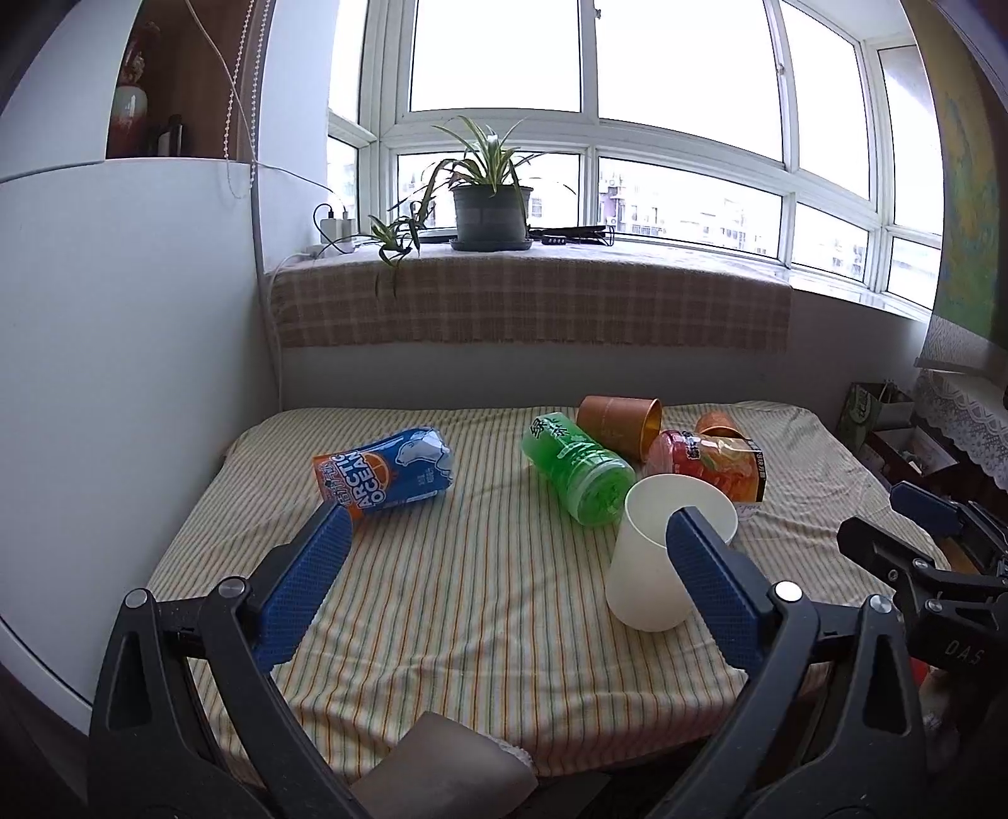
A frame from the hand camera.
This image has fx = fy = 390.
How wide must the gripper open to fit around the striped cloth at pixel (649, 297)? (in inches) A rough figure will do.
5 in

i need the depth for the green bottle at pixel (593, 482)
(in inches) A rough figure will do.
12 in

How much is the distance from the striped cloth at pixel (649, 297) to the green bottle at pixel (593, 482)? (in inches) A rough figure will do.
15 in

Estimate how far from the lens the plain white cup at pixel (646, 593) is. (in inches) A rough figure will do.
8 in

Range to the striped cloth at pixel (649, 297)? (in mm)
564 mm

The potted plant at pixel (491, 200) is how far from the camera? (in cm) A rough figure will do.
58 cm

